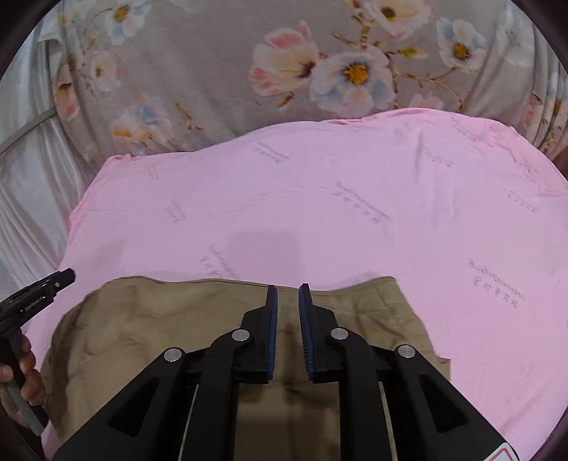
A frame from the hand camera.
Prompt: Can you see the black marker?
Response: No.

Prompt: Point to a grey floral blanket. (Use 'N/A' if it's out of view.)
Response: 213,71

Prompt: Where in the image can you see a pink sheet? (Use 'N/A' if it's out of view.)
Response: 319,212

